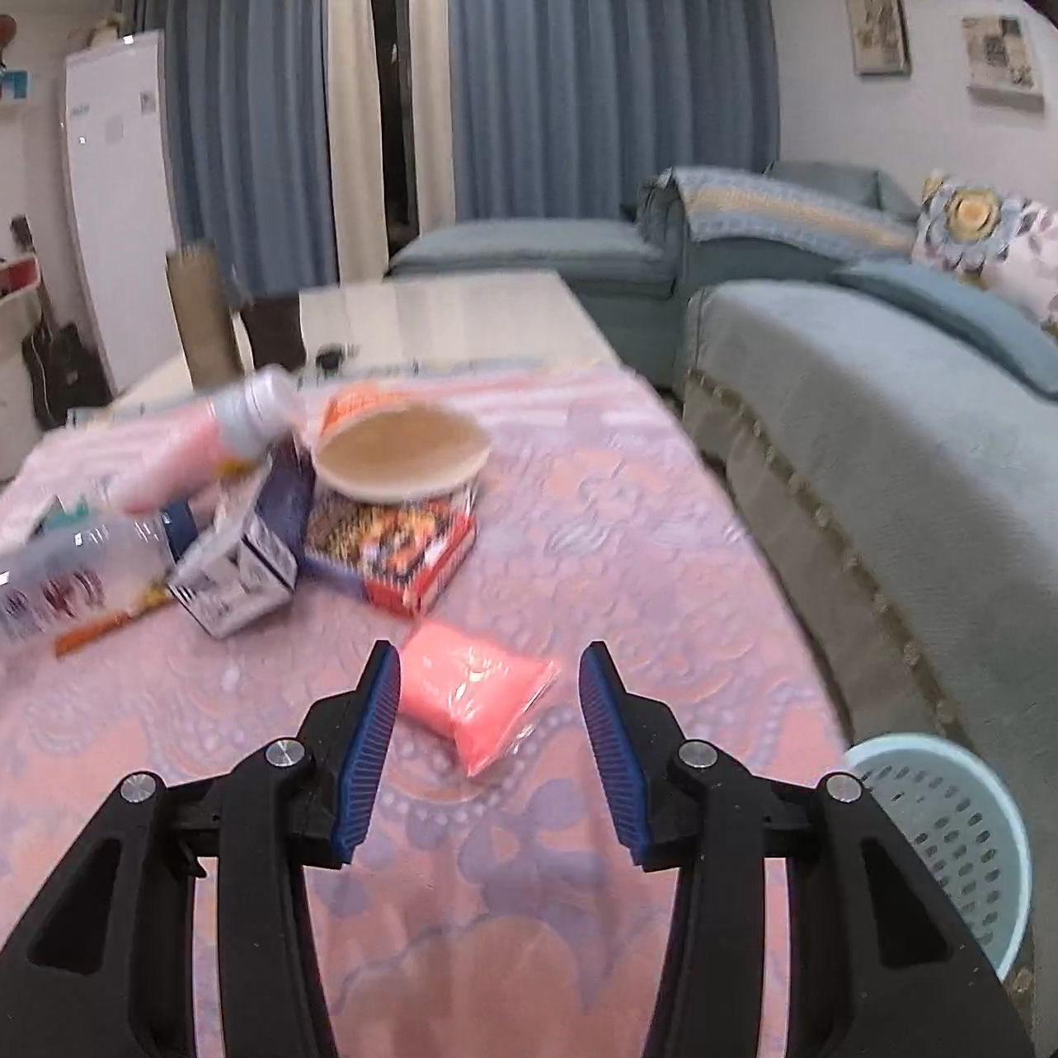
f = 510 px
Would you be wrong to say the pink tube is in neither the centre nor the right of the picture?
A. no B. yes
A
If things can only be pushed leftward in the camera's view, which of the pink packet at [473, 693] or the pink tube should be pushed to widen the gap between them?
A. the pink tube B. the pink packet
A
